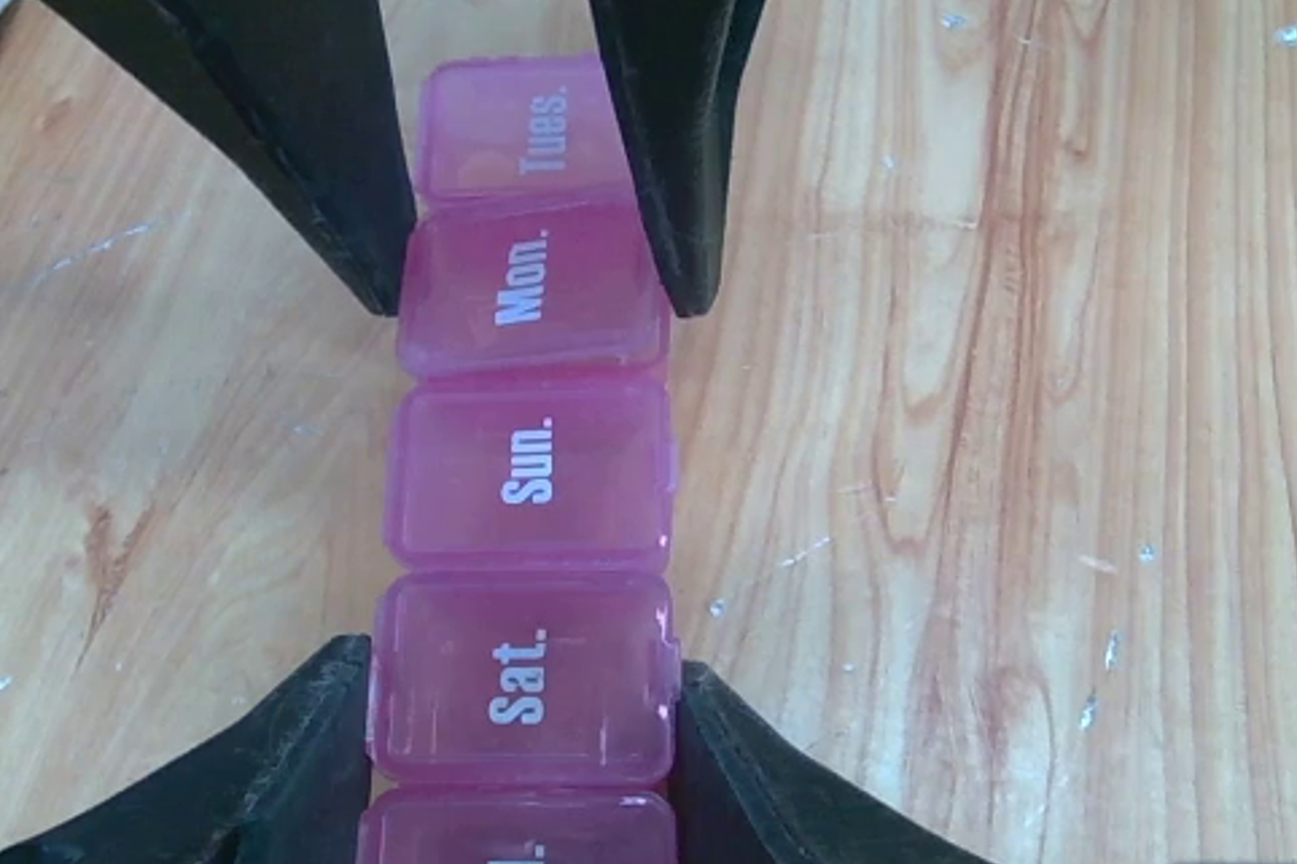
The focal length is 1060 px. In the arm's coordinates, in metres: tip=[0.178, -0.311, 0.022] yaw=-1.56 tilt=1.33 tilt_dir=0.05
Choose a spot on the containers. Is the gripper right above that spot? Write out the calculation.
Containers: at (528, 466)
Where the gripper would land: (525, 673)
Offset right in the picture ~ 0.003 m
Offset up in the picture ~ 0.023 m
Picture right, in the arm's axes = (cos(yaw), sin(yaw)) = (cos(-1.56), sin(-1.56)) = (0.011, -1.000)
Picture up, in the arm's axes = (-sin(yaw), cos(yaw)) = (1.000, 0.011)
Move = offset right * picture right + offset up * picture up = 0.003 * (0.011, -1.000) + 0.023 * (1.000, 0.011) = (0.023, -0.003) m
Goal = tip + move = (0.178, -0.311) + (0.023, -0.003) = (0.201, -0.314) m
Length of the move = sqrt(0.023**2 + (-0.003)**2) = 0.023 m
Lined up (within 0.02 m)? 0.023 >= 0.02, so no
